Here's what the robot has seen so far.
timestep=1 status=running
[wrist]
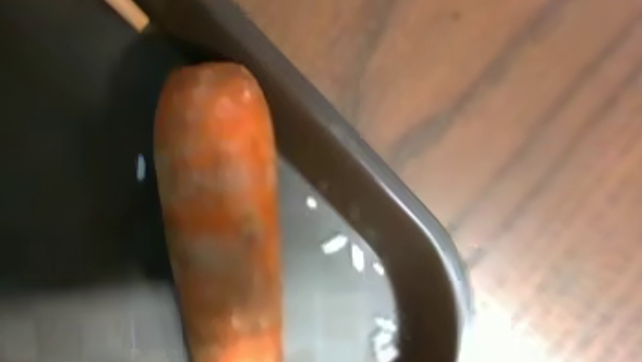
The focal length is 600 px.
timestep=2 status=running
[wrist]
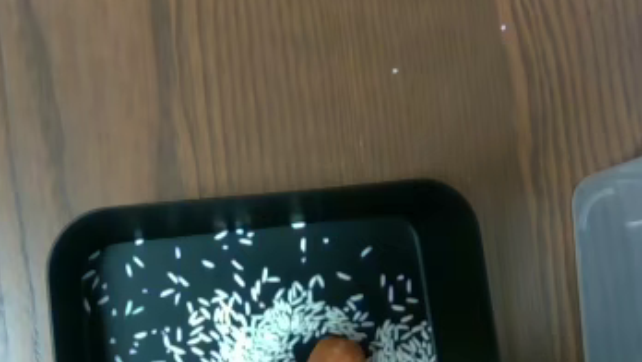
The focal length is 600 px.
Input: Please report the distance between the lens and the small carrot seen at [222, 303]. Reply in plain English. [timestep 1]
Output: I'd estimate 128 mm.
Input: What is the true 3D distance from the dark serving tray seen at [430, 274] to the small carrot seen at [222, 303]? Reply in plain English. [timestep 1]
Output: That's roughly 57 mm.
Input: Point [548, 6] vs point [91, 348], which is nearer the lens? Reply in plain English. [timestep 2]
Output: The nearer one is point [91, 348].
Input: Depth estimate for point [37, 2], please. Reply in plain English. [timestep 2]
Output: I'd say 281 mm.
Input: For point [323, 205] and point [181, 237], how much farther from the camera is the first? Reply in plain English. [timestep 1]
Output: Close to 30 mm.
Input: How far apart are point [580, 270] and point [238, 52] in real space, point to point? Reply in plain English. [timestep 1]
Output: That's roughly 118 mm.
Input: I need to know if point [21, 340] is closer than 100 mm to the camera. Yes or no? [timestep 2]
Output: No.
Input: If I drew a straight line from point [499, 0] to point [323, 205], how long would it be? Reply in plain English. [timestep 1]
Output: About 71 mm.
